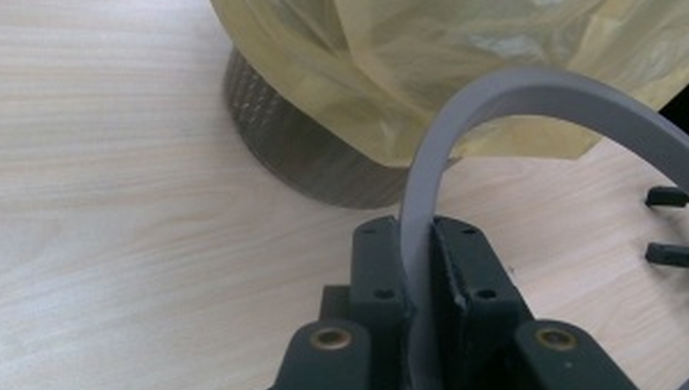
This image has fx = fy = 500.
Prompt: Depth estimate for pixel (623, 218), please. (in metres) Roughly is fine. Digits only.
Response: 0.51

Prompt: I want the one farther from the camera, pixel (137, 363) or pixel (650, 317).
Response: pixel (650, 317)

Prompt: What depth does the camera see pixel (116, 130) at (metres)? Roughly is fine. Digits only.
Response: 0.30

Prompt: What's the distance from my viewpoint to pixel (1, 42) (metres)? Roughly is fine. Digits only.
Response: 0.29

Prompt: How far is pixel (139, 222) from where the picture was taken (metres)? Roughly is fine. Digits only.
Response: 0.28

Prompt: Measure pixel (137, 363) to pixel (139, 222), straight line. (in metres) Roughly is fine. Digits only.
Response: 0.08

